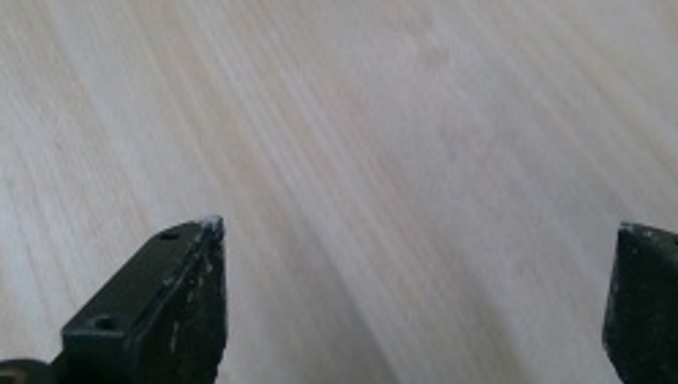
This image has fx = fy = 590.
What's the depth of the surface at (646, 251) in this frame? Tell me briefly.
Relative to the camera, the surface at (646, 251) sits at a depth of 8.7cm.
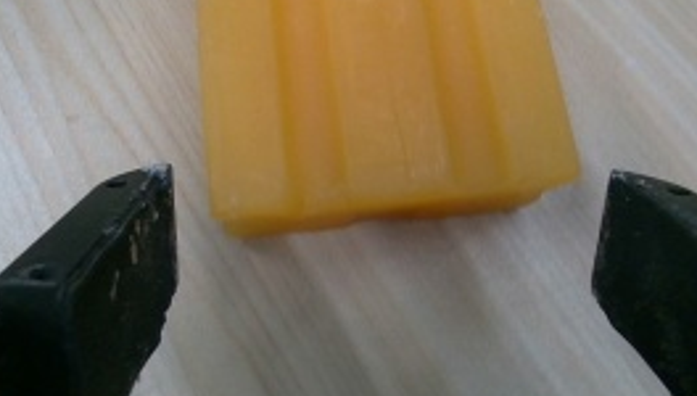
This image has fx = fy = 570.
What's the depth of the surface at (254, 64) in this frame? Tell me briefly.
Relative to the camera, the surface at (254, 64) sits at a depth of 11.0cm.
